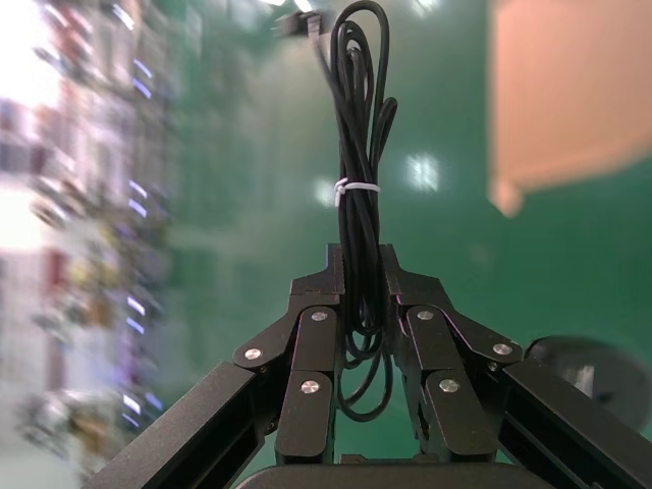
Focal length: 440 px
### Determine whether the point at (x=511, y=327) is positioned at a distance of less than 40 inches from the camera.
Yes.

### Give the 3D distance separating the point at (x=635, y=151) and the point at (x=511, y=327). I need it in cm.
24.1

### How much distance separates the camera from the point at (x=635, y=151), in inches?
15.1

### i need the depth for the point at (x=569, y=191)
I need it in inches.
19.2

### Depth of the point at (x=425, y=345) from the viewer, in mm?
108

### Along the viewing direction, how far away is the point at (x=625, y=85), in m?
0.393

